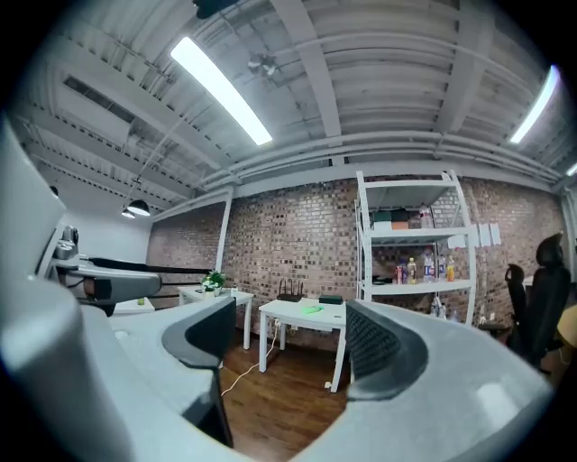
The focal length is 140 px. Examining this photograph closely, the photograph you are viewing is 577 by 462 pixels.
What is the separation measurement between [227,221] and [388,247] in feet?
7.708

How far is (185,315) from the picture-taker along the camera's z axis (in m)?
0.050

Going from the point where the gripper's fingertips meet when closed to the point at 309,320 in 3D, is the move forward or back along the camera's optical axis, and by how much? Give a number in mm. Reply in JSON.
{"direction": "forward", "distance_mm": 864}

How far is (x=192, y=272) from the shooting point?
1767mm

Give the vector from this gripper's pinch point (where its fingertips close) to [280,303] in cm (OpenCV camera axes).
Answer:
(-8.7, 71.5, 123.1)

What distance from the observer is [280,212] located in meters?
1.985

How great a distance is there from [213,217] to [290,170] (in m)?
1.728

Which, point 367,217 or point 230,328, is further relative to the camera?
point 367,217

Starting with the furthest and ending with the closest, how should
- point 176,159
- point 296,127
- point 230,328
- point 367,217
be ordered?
point 176,159 → point 296,127 → point 367,217 → point 230,328

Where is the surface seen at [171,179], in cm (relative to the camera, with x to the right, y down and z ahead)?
(-266.5, -116.4, 241.5)

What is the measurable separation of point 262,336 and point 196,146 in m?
2.443

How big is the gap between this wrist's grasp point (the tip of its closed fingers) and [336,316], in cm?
118.9

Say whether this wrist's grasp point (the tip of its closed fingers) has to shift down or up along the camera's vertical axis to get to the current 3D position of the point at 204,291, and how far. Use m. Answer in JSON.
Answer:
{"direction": "down", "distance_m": 0.528}

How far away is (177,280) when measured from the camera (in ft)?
8.318

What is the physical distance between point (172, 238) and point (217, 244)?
6.299 feet

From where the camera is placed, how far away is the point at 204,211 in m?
2.660

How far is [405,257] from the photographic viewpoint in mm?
1295

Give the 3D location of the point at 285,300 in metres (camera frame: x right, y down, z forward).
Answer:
(-0.050, 0.781, 1.421)

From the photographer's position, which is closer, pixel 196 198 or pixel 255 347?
pixel 255 347

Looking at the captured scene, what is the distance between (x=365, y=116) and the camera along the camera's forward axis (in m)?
1.309

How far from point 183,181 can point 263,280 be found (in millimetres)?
2890

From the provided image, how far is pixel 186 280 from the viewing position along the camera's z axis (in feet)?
7.938

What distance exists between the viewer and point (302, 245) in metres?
1.763

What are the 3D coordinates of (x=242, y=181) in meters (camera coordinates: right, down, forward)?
(-0.880, -0.917, 2.416)

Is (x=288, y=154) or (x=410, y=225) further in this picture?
(x=288, y=154)

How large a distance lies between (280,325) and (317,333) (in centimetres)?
47.0

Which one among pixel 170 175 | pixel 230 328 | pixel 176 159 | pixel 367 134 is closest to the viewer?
pixel 230 328
